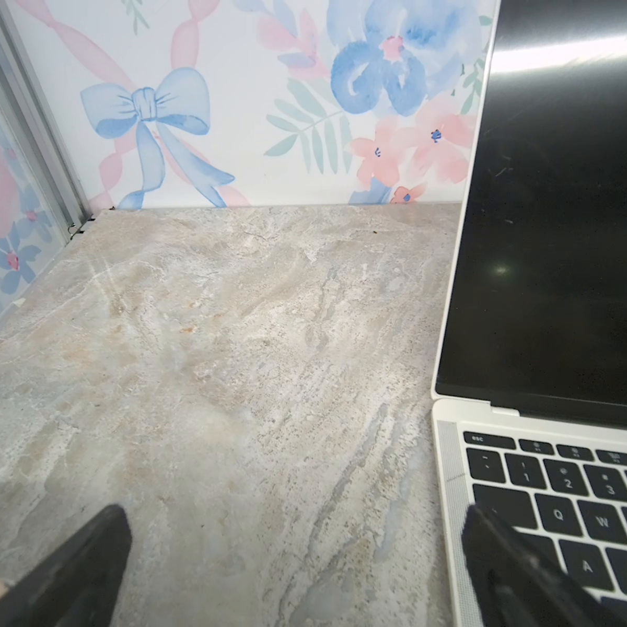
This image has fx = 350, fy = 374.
sideways move to the laptop - 17.5 centimeters to the right
approach-axis distance from the fingertips to the laptop - 9.1 centimeters
